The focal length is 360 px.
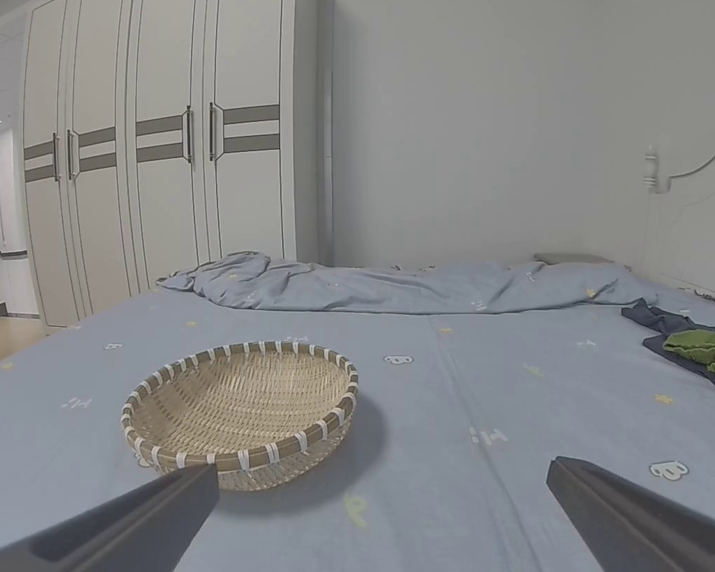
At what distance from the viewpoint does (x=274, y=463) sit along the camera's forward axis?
0.286 metres

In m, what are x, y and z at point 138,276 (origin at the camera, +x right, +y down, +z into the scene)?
(-1.025, -0.049, 1.551)

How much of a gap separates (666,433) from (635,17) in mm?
1908

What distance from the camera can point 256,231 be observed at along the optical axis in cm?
146.2

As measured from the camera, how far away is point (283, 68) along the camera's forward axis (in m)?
1.293

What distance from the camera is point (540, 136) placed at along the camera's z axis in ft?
5.651

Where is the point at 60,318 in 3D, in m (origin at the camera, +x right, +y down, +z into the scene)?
(-1.617, 0.165, 1.649)

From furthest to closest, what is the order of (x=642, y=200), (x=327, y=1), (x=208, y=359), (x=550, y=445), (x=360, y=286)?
1. (x=327, y=1)
2. (x=642, y=200)
3. (x=360, y=286)
4. (x=208, y=359)
5. (x=550, y=445)

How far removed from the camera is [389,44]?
66.13 inches

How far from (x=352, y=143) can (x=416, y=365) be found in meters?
1.501

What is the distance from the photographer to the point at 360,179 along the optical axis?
1.863 metres

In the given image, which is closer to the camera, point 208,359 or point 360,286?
point 208,359

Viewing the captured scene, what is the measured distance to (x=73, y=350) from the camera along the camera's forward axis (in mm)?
665

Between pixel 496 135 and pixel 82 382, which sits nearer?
pixel 82 382

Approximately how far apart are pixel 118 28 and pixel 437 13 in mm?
1573

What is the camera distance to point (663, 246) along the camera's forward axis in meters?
1.169

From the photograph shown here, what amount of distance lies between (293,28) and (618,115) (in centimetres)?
159.7

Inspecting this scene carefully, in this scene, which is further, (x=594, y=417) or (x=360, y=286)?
(x=360, y=286)

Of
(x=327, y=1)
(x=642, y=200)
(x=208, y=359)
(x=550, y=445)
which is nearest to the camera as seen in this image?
(x=550, y=445)

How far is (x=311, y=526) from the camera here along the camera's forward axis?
0.963 feet

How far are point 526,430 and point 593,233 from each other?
1.860 m

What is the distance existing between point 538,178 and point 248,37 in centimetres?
156.6

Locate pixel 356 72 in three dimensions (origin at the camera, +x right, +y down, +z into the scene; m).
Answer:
(-0.017, -1.115, 1.731)
